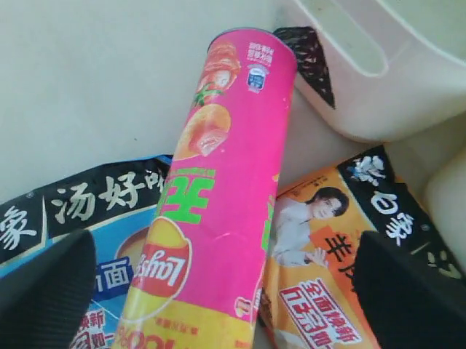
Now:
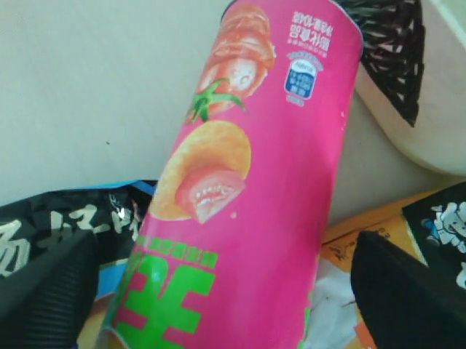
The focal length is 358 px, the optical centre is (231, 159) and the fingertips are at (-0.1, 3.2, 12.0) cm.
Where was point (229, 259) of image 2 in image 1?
[222, 171]
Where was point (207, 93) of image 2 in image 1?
[202, 91]
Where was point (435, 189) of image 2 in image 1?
[358, 152]
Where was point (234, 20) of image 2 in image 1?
[215, 50]
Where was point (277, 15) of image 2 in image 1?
[240, 45]
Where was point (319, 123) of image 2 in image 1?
[269, 101]
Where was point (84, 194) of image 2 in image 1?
[127, 164]
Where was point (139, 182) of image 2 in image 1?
[161, 156]
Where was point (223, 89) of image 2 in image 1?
[211, 88]
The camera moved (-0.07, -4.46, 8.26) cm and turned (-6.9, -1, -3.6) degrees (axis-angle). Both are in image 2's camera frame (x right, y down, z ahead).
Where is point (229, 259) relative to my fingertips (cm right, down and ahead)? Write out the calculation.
Match in image 1: (222, 171)
Lens distortion: small
Corrected for the turn = (222, 171) rotated by (6.9, 1, 3.6) degrees = (229, 127)
Parallax in y = 127 − 259 = -132 px
Pixels from centre = 127 − 159 = -32 px
Depth = (focal length × move down − pixels from centre × move ahead) ÷ parallax = (358 × (-4.46) − (-32) × 8.26) ÷ (-132) = (-1596.68 − (-264.32)) ÷ (-132) = -1332.36 ÷ (-132) = 10.1 cm
Right of the camera = (x − centre x) × depth ÷ focal length = (229 − 231) × 10.1 ÷ 358 = -0.1 cm
Down from the camera = (y − centre y) × depth ÷ focal length = (259 − 159) × 10.1 ÷ 358 = 2.8 cm
Offset = (right, down, depth) − fingertips = (-0.1, 2.8, 10.1) − (-0.1, 3.2, 12.0) = (0.0, -0.4, -1.9) cm
Between the fingers? yes
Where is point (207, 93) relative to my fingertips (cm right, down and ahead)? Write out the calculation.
Match in image 1: (202, 91)
Lens distortion: small
Corrected for the turn = (202, 91) rotated by (6.9, 1, 3.6) degrees = (213, 44)
Parallax in y = 44 − 93 = -49 px
Pixels from centre = 44 − 159 = -115 px
Depth = (focal length × move down − pixels from centre × move ahead) ÷ parallax = (358 × (-4.46) − (-115) × 8.26) ÷ (-49) = (-1596.68 − (-949.9)) ÷ (-49) = -646.78 ÷ (-49) = 13.2 cm
Right of the camera = (x − centre x) × depth ÷ focal length = (207 − 231) × 13.2 ÷ 358 = -0.9 cm
Down from the camera = (y − centre y) × depth ÷ focal length = (93 − 159) × 13.2 ÷ 358 = -2.4 cm
Offset = (right, down, depth) − fingertips = (-0.9, -2.4, 13.2) − (-0.1, 3.2, 12.0) = (-0.8, -5.6, 1.2) cm
Between the fingers? no
